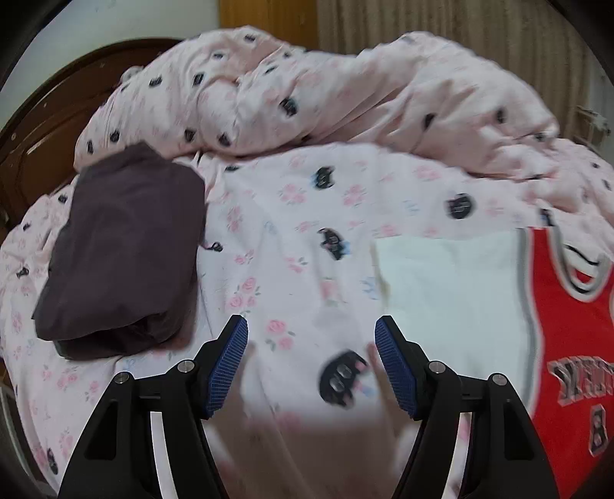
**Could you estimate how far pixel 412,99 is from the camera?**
9.9 inches from the camera.

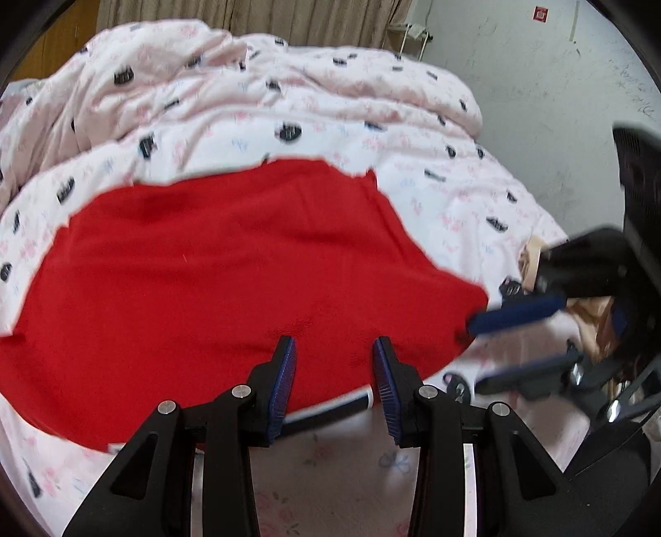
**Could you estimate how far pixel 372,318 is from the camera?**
5.7 inches from the camera.

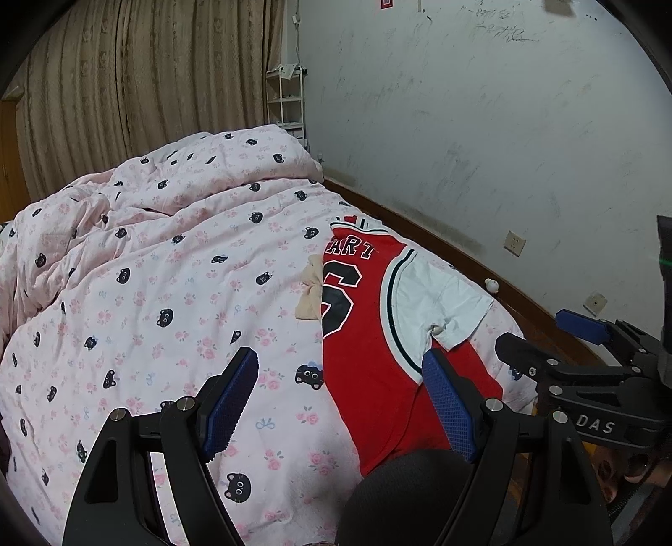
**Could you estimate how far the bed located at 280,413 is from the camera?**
9.4 inches from the camera.

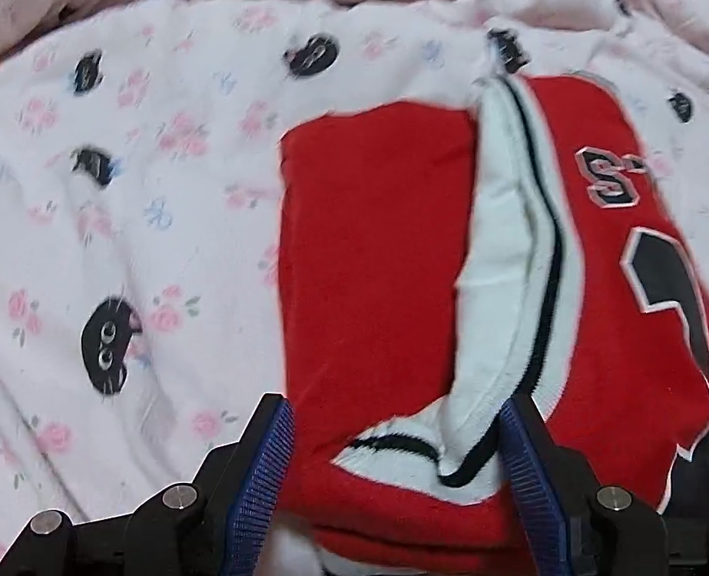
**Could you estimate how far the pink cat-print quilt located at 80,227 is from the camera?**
6.9 inches from the camera.

